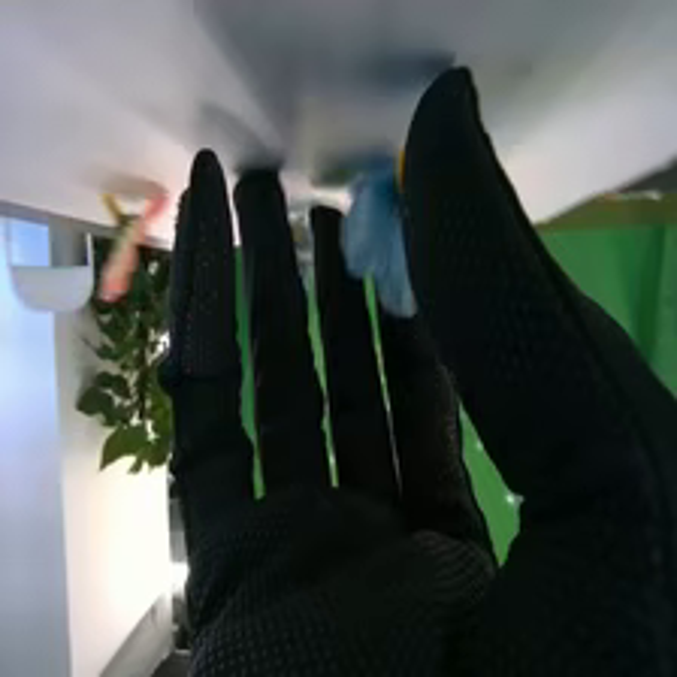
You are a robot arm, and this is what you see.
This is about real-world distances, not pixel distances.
Can you estimate how far pixel (74, 512) is from pixel (74, 403)?
Around 0.44m, point to point.
How far is pixel (74, 512) from me, looking through this camera?
It's roughly 2.44m from the lens.
Quick one: pixel (113, 488) nearer the lens than pixel (43, 648)? Reply YES or NO.
NO
From the camera, how far is pixel (74, 403)?
2.47m.
If I'm looking through this camera, how far away is pixel (55, 563)?
Roughly 2.36m from the viewpoint.
Pixel (77, 518): less than 6m from camera? Reply YES or NO.
YES
what is distance of pixel (83, 336) to the camera
I'd say 2.55m.
